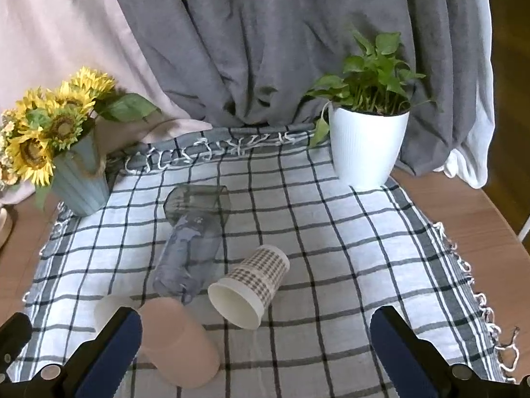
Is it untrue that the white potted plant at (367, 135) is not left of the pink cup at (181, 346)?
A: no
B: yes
A
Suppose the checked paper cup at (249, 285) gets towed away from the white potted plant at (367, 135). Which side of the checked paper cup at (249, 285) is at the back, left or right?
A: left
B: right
B
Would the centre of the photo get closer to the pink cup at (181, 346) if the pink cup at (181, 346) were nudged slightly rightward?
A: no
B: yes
B
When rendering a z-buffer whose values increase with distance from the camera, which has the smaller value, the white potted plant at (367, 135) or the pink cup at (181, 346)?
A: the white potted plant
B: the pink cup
B
